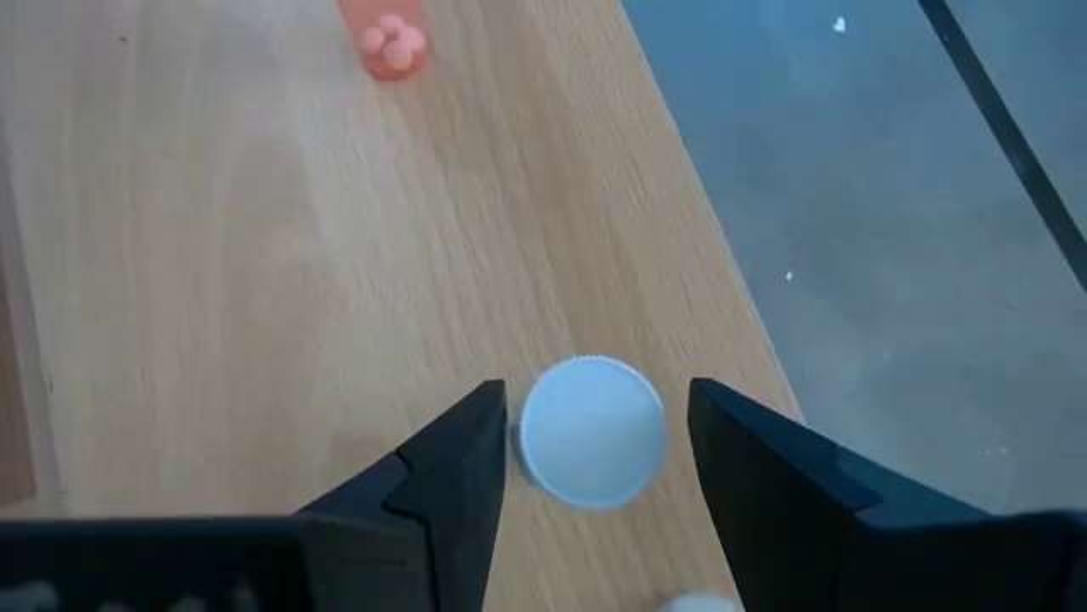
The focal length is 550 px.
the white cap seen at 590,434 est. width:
3 cm
